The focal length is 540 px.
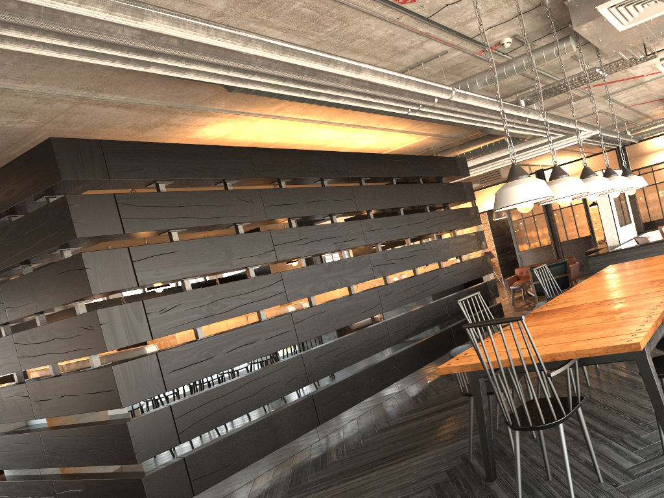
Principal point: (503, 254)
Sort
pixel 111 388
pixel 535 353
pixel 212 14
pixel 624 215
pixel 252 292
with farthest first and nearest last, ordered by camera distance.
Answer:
pixel 624 215, pixel 252 292, pixel 111 388, pixel 212 14, pixel 535 353

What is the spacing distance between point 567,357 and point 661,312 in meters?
0.69

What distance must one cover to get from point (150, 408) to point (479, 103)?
12.0 ft

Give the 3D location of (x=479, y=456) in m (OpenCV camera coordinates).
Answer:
(-0.16, 1.37, 3.66)

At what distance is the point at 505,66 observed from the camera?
4.93m

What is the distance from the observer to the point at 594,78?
603cm

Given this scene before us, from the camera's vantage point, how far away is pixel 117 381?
3569 millimetres

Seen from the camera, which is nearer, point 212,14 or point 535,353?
point 535,353

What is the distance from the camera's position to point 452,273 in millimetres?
7365

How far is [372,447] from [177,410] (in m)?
1.45

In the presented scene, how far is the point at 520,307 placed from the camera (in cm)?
1048

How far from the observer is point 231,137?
565cm

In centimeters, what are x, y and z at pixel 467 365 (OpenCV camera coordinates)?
(-19, 59, 289)

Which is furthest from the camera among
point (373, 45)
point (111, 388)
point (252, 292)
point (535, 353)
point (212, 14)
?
point (252, 292)

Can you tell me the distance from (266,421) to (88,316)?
153cm

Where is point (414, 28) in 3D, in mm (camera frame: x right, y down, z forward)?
(-671, -1698, 4061)

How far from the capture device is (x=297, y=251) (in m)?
5.10

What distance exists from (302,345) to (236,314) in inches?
29.7

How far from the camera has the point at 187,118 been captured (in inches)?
188

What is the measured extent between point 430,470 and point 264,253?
246 cm

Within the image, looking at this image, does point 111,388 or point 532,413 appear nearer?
point 532,413

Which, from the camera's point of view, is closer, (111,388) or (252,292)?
(111,388)

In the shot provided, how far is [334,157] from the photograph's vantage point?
579 cm
